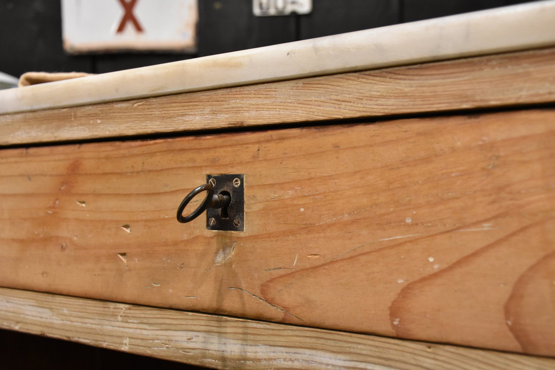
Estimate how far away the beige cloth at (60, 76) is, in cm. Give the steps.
Edge pixels: (18, 86), (93, 74)
True span ≈ 8.8 cm
Apparent span = √((93 - 18)² + (86 - 74)²) = 76 px
Focal length ≈ 360 px
Depth = focal length · true span / apparent span = 360 · 8.8 / 76 = 41.7 cm
